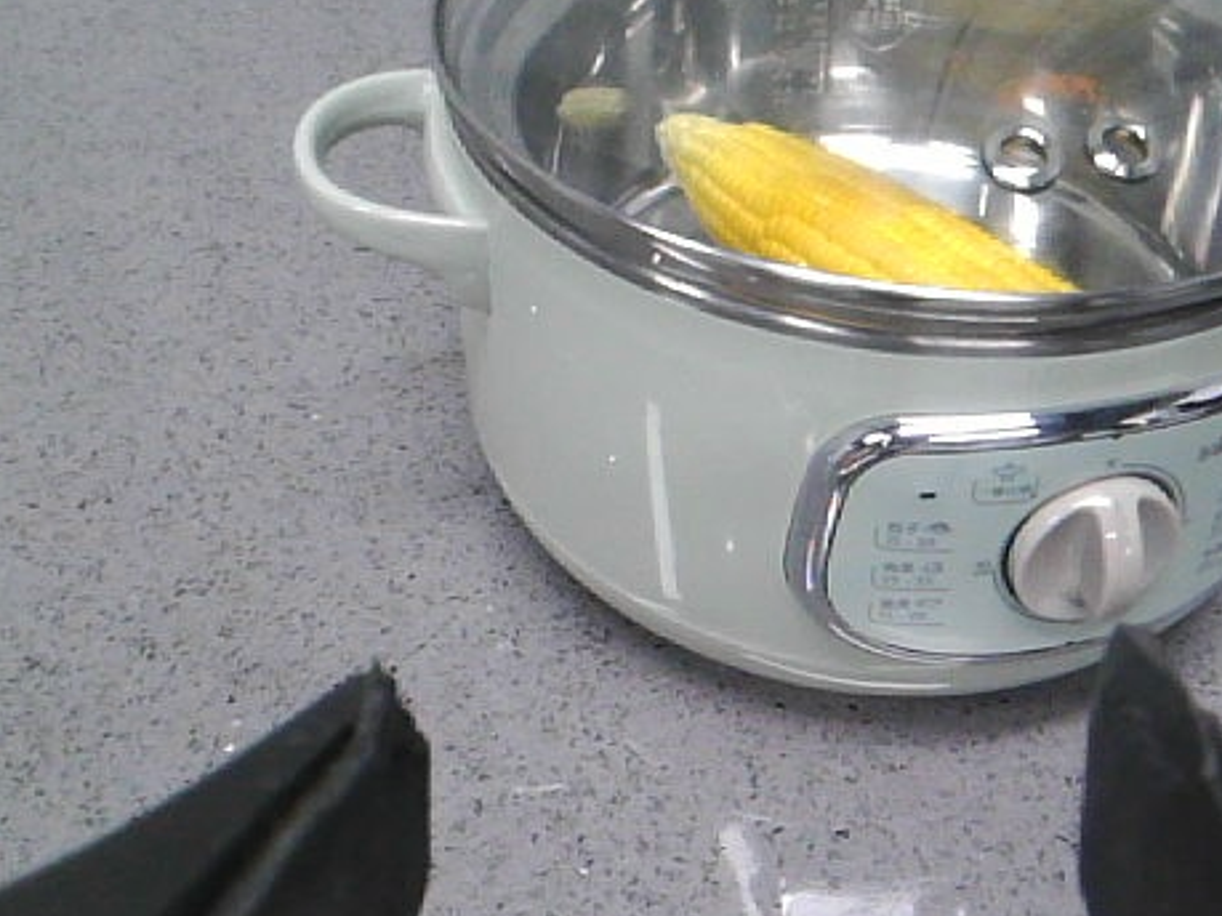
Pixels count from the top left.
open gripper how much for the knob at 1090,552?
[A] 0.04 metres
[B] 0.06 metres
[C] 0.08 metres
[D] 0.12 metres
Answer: A
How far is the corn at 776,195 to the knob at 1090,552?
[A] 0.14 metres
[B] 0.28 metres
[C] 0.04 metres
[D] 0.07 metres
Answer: A
